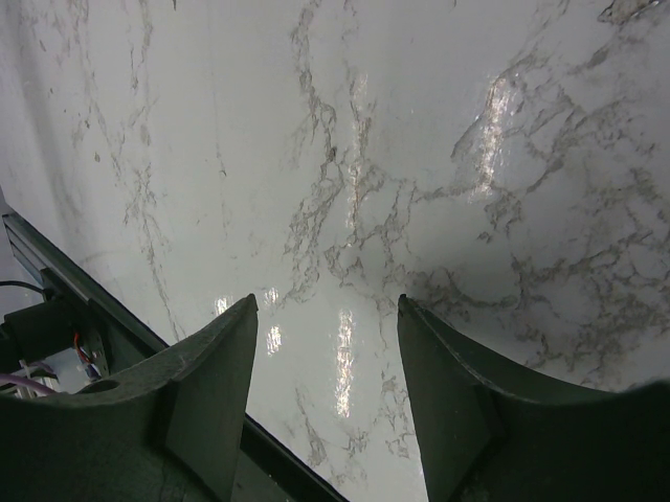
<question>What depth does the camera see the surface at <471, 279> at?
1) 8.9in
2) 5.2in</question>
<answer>2</answer>
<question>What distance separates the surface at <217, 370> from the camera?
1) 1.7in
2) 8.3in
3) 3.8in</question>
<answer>3</answer>
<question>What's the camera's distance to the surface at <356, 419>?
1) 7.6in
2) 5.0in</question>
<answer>1</answer>
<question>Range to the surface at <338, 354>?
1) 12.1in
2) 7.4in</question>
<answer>2</answer>
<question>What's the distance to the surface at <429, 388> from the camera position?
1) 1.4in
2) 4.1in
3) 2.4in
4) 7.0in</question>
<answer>2</answer>
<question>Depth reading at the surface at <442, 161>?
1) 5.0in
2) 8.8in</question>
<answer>1</answer>
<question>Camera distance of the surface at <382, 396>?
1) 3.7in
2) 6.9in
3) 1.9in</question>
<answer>2</answer>
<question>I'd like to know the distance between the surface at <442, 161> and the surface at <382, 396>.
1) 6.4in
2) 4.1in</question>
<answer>2</answer>
